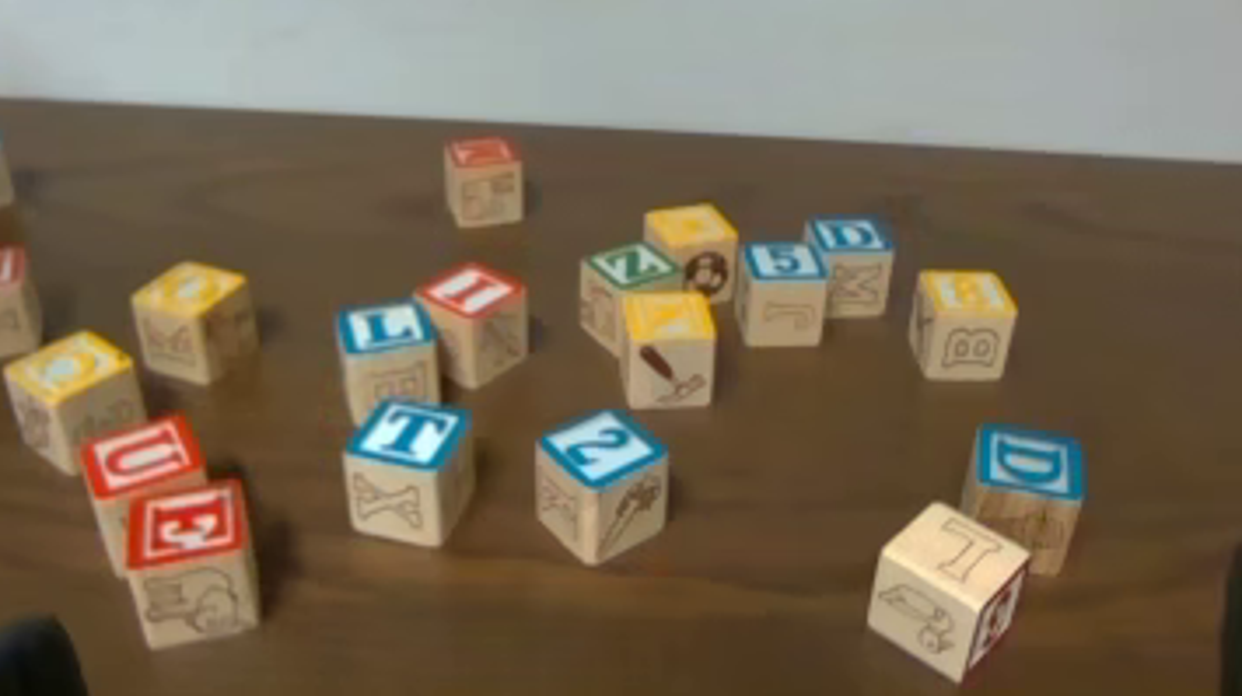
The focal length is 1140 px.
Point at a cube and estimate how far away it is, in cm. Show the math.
Position in the image: (953, 568)
Opposite edges: (907, 651), (983, 530)
Size in the image = √((983 - 907)² + (651 - 530)²) = 143 px
True size ≈ 4.0 cm
Distance from the camera = focal length × true size / size in the image = 1140 × 4.0 / 143 = 31.9 cm
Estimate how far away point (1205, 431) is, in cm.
40.7
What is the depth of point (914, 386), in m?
0.42
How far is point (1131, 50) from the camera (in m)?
0.59
